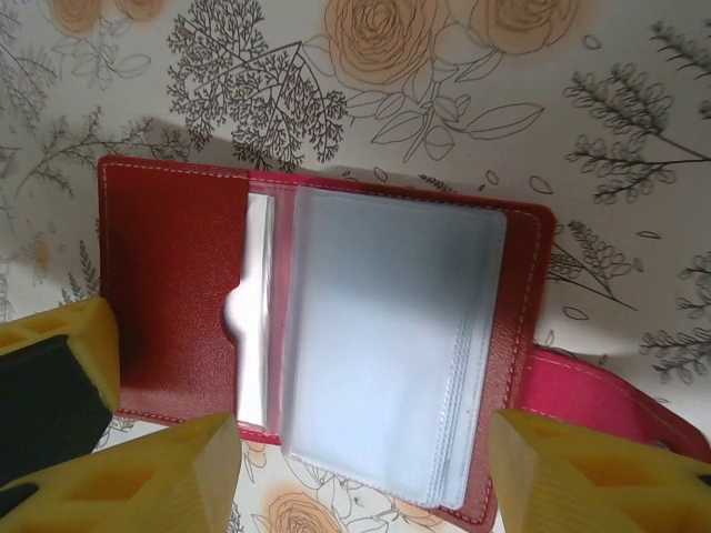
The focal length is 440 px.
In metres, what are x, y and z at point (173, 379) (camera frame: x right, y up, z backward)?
(-0.074, -0.045, -0.172)

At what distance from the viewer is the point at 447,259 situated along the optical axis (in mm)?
124

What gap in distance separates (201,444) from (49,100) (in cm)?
20.8

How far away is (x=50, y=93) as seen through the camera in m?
0.203

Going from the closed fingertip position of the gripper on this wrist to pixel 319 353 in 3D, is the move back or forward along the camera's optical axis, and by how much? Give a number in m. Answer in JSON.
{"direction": "forward", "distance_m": 0.053}

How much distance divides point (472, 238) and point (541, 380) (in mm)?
46

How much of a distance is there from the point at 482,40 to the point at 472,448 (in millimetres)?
120

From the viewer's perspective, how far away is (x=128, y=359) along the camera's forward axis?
0.577ft

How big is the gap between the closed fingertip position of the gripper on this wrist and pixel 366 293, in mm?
51

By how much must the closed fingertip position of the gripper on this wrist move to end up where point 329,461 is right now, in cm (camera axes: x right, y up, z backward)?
(-1.2, -3.3, -5.9)

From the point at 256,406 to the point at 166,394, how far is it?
3.8cm

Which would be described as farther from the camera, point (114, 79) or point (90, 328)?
point (114, 79)

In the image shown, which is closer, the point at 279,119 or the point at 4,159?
the point at 279,119

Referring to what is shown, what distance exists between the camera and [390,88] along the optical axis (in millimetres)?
133

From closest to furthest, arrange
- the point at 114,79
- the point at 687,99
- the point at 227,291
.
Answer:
1. the point at 687,99
2. the point at 227,291
3. the point at 114,79

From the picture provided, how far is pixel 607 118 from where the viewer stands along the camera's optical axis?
11.0 cm

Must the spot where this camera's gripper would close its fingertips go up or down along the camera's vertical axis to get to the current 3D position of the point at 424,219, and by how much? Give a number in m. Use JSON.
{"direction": "up", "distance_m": 0.049}

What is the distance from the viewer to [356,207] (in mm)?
132

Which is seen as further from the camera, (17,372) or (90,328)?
(90,328)

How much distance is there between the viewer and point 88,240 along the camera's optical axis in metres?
0.209

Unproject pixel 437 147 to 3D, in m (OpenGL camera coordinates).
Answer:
(0.023, 0.036, -0.129)

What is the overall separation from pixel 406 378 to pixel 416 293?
28 mm

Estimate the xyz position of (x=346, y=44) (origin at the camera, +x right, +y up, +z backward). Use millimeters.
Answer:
(-4, 70, -136)

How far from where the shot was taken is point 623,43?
0.346 ft

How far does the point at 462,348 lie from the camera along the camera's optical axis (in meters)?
0.129

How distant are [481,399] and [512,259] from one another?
0.144 ft

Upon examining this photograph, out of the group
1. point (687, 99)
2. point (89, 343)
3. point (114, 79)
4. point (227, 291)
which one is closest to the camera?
point (687, 99)
